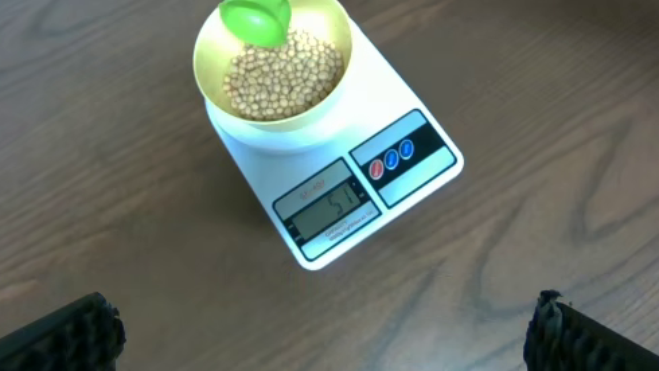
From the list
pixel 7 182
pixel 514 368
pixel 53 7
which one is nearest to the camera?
pixel 514 368

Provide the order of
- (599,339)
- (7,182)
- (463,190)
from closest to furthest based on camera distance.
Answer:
(599,339) → (463,190) → (7,182)

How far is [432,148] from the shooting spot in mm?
342

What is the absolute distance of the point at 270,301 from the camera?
33.9 centimetres

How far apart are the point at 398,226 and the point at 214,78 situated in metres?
0.18

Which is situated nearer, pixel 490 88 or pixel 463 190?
pixel 463 190

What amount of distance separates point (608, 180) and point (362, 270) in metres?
0.20

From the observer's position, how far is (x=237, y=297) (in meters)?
0.34

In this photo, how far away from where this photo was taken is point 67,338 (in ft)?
0.26

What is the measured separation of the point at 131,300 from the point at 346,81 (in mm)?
243

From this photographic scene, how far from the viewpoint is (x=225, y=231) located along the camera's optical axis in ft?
1.18

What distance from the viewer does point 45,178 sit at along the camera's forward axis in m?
0.39

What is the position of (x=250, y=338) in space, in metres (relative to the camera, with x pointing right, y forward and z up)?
(-0.059, 0.332, -0.115)

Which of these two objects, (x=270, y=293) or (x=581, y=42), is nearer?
(x=270, y=293)

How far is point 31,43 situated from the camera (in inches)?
17.49

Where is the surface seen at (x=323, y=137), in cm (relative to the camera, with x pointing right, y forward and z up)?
(-0.5, 34.0, 3.7)

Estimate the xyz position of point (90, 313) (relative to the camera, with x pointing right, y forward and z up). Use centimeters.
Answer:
(-4.7, 8.7, -2.6)

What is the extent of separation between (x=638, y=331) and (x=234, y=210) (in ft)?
1.02

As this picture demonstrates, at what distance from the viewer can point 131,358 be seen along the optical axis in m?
0.34

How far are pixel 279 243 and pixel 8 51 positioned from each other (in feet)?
1.18

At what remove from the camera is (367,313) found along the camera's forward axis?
1.077 ft

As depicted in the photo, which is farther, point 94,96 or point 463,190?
point 94,96

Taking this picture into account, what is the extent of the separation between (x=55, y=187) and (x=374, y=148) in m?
0.29
